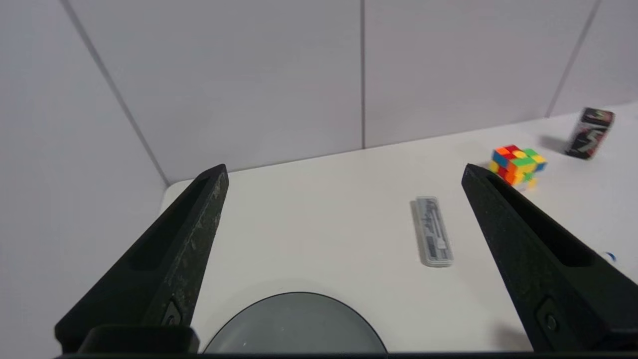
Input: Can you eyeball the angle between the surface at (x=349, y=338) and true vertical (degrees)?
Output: 73 degrees
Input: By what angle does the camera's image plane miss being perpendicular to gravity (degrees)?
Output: 47 degrees
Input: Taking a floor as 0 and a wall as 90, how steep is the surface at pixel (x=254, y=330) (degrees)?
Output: 16 degrees
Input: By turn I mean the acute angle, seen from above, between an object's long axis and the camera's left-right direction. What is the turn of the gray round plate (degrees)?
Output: 2 degrees
